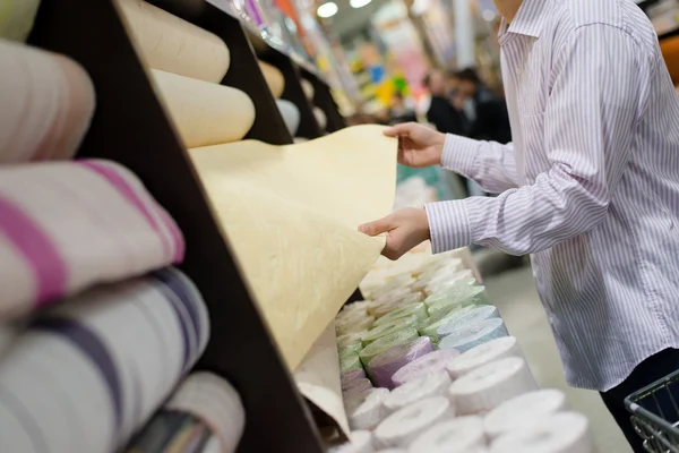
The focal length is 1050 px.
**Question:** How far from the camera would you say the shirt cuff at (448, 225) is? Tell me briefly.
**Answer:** Around 6.4 feet.

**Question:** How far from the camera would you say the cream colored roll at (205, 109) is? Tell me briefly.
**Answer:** Around 6.3 feet.

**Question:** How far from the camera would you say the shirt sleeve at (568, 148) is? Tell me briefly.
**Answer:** Around 6.2 feet.

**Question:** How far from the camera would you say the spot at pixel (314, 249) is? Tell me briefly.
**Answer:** Around 5.5 feet.

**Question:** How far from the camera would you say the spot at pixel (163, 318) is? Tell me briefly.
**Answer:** Around 4.4 feet.

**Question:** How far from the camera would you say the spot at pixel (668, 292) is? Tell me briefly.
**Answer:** Around 6.4 feet.

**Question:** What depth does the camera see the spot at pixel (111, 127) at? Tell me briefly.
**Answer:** Depth: 4.7 feet.

